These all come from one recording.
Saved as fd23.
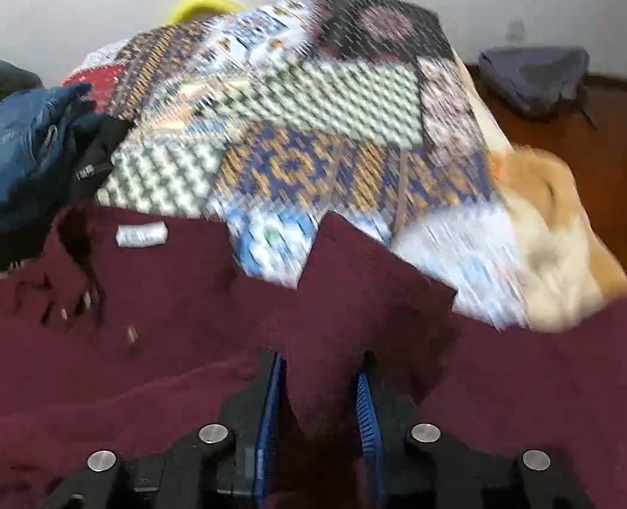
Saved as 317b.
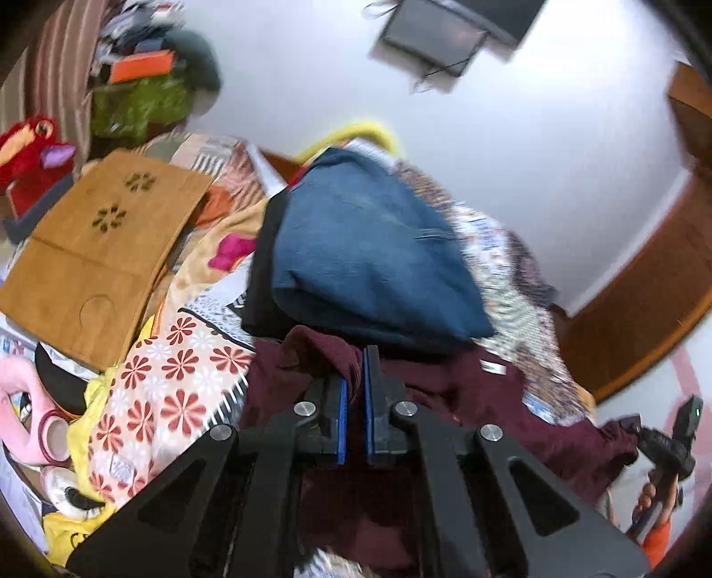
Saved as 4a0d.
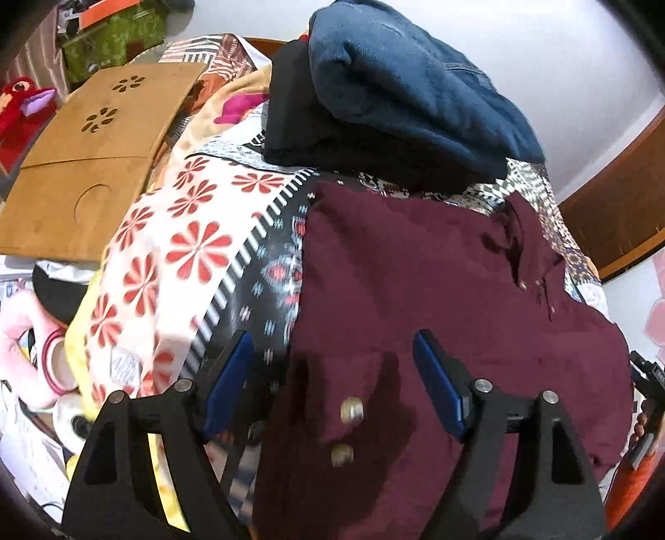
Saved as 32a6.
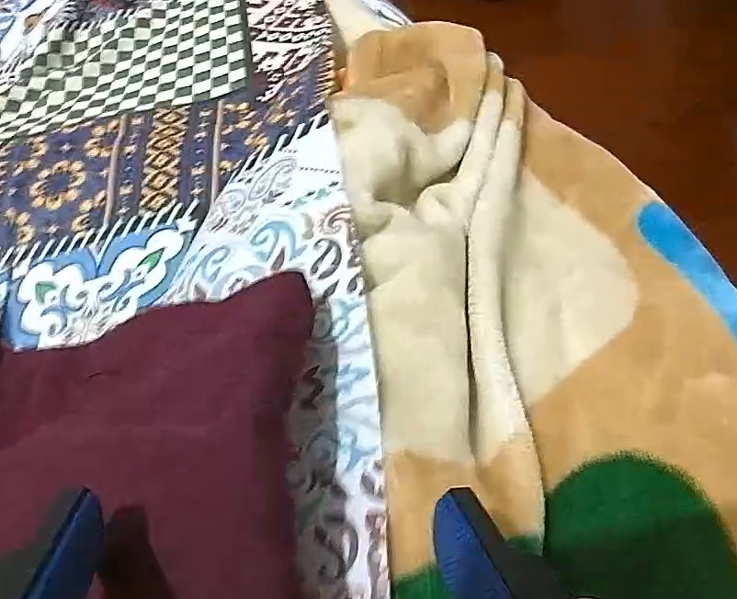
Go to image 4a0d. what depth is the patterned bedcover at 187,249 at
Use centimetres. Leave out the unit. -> 13.2
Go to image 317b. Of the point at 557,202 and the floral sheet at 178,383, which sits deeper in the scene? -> point at 557,202
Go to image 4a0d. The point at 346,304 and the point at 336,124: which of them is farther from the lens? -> point at 336,124
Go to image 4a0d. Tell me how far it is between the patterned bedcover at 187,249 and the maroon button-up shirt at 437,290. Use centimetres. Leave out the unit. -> 16.0
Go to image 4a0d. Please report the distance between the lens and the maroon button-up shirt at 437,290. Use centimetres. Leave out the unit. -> 16.2
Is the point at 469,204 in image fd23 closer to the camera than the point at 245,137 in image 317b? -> Yes.
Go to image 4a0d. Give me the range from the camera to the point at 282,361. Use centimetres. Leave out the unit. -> 13.5
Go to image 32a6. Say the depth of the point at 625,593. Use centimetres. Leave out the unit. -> 12.3
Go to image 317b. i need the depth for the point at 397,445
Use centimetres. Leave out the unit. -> 6.6
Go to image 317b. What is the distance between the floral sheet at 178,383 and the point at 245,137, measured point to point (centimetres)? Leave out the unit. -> 141.3
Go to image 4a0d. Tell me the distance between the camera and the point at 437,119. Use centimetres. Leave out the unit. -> 15.9
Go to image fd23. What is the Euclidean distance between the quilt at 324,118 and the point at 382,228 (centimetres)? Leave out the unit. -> 18.9
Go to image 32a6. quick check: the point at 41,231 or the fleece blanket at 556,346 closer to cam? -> fleece blanket at 556,346
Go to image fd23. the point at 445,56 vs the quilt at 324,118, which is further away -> point at 445,56
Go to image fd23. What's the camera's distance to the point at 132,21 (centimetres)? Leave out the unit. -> 110.1
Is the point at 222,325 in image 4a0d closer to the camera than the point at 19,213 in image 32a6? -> Yes.
